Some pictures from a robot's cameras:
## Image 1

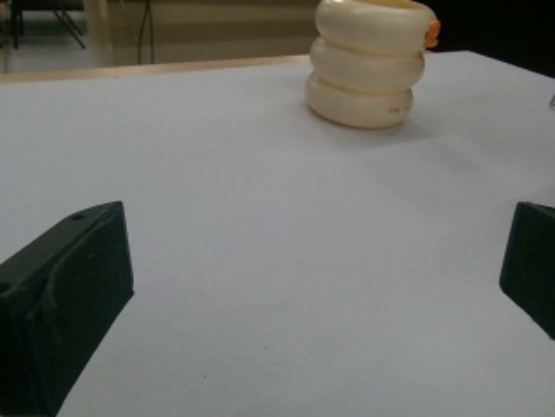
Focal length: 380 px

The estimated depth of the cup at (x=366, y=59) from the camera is 0.306 m.
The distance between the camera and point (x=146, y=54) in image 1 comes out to 1.466 m.
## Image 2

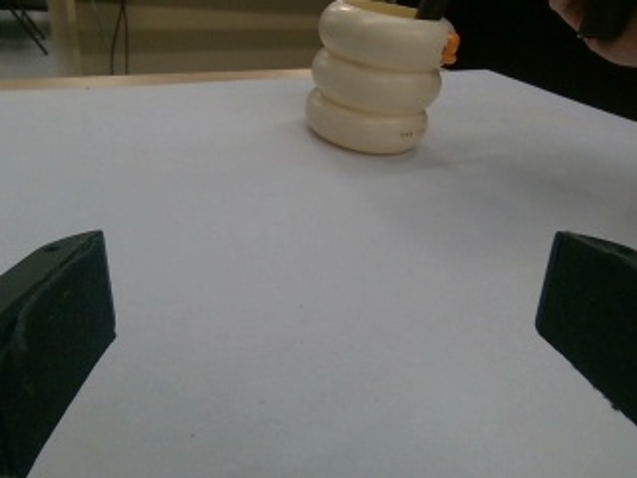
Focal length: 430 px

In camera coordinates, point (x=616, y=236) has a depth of 0.309 m.
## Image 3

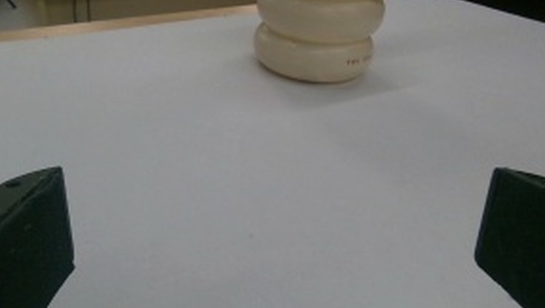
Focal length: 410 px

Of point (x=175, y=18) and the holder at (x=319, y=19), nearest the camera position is the holder at (x=319, y=19).
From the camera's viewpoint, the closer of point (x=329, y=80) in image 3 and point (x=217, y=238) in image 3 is point (x=217, y=238) in image 3.
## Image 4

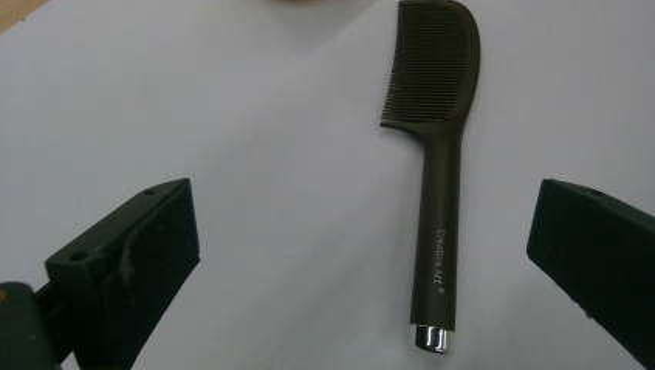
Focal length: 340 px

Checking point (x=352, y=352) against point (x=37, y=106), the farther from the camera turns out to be point (x=37, y=106).
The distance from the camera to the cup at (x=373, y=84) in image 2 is 0.316 m.
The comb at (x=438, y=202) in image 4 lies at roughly 0.166 m from the camera.
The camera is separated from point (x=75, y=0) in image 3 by 1.401 m.
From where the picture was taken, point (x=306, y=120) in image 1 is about 0.344 m away.
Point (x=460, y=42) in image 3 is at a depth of 0.486 m.
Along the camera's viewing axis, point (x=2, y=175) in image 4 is 0.225 m out.
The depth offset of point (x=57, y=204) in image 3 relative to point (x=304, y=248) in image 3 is -0.106 m.
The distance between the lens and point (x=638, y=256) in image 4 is 0.067 m.
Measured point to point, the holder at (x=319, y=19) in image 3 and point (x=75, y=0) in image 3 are 1.377 m apart.
